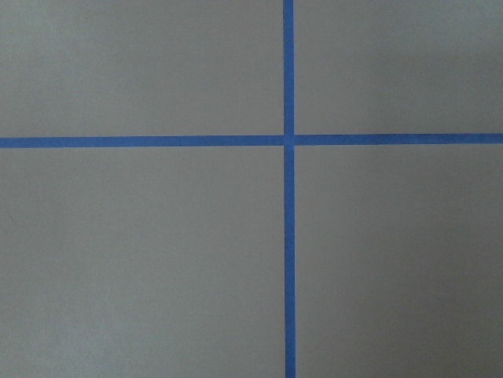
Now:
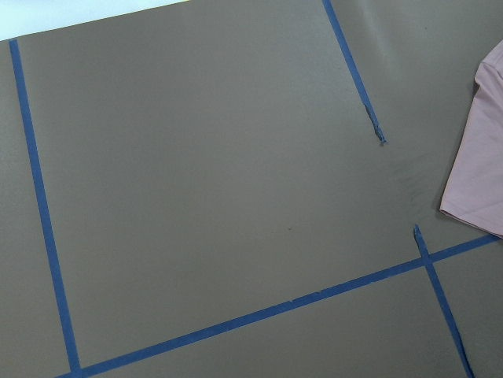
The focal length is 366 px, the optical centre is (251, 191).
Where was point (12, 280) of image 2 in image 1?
[237, 22]
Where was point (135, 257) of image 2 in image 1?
[375, 34]
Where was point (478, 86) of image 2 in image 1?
out of view
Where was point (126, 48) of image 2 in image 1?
out of view
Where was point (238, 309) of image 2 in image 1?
[474, 126]
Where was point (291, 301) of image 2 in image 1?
out of view
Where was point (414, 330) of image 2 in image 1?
out of view
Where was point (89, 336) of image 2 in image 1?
[307, 106]
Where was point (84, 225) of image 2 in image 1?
out of view
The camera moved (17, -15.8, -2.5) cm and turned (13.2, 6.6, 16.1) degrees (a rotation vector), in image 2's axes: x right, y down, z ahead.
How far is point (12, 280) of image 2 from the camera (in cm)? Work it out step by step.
Match in image 1: (237, 22)
Lens distortion: small
With the camera's turn undone = (237, 22) rotated by (-13.2, -6.6, -16.1) degrees = (165, 128)
Parallax in x = 165 - 12 = 153 px
Pixels from centre = 165 - 251 = -86 px
Depth = (focal length · move right - pixels from centre · move ahead) / parallax = (366 · 17 - (-86) · (-2.5)) / 153 = (6222 - 215) / 153 = 6007 / 153 = 39.3 cm
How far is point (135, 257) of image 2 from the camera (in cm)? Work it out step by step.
Match in image 1: (375, 34)
Lens distortion: small
With the camera's turn undone = (375, 34) rotated by (-13.2, -6.6, -16.1) degrees = (291, 109)
Parallax in x = 291 - 135 = 156 px
Pixels from centre = 291 - 251 = 40 px
Depth = (focal length · move right - pixels from centre · move ahead) / parallax = (366 · 17 - 40 · (-2.5)) / 156 = (6222 - (-100)) / 156 = 6322 / 156 = 40.5 cm
